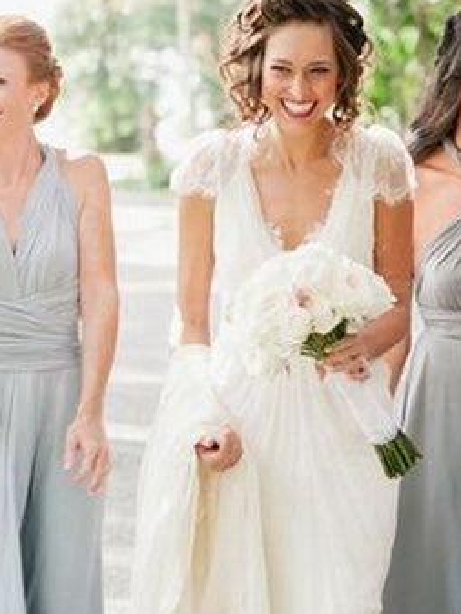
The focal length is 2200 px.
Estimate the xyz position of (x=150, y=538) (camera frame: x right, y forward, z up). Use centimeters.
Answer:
(-17, 473, -50)

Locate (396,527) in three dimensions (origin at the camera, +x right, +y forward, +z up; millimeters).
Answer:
(368, 4875, -489)

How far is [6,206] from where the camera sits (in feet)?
17.3

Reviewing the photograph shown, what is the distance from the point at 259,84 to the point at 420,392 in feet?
2.56

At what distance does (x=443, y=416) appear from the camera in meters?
4.91

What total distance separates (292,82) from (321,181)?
0.89ft

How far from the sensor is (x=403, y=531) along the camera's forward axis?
16.2ft

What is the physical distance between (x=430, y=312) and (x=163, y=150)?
52697 mm

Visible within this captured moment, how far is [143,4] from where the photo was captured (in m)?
53.7

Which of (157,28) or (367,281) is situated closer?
(367,281)

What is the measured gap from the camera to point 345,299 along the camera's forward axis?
449 centimetres

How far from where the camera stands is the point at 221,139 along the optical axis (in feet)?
16.3

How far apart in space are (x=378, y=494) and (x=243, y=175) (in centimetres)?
77

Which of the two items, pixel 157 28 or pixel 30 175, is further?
pixel 157 28

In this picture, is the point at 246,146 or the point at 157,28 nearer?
the point at 246,146

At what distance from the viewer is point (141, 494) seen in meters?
4.87

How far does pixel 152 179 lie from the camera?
4375 cm

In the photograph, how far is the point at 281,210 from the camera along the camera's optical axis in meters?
4.92

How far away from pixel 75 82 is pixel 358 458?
54532 millimetres

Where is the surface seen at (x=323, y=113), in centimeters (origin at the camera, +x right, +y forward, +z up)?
(21, 487, 43)

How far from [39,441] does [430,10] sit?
59.7 feet
